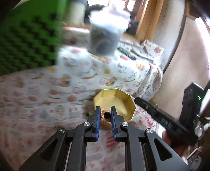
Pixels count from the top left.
camera range to the point at <71, 79>: 0.18 metres
depth of the printed cloth at <39, 118>: 0.16 metres
more remote of the round coppery disc at <105, 117> and the box at <129, 105>: The box
the point at <128, 147>/the point at <98, 46> farther from lens: The point at <98, 46>
sensor-to-point at <147, 36> distance: 0.30 metres
the point at <81, 56> depth value: 0.16 metres
